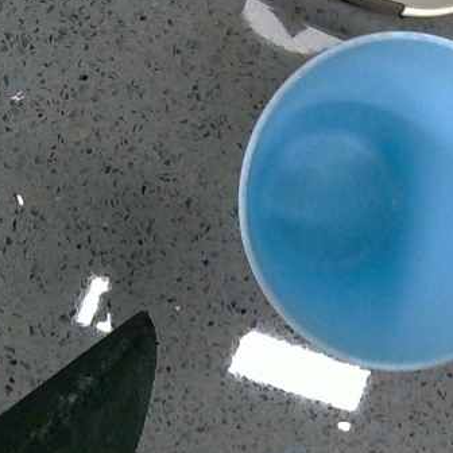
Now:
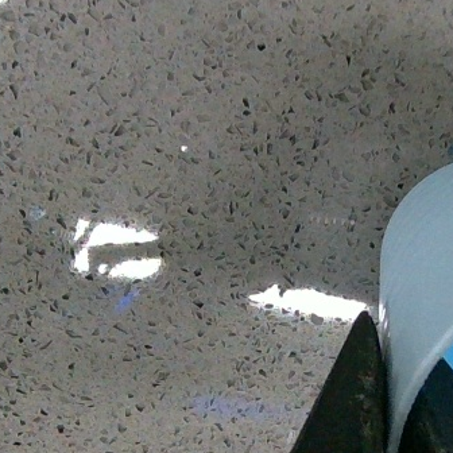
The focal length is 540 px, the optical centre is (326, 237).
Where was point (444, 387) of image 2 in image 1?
on the gripper
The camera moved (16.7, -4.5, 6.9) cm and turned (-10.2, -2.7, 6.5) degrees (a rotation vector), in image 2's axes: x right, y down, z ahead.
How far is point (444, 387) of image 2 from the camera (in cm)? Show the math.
In image 1: it moves with the camera, so can't triangulate
Estimated depth ≈ 7.7 cm
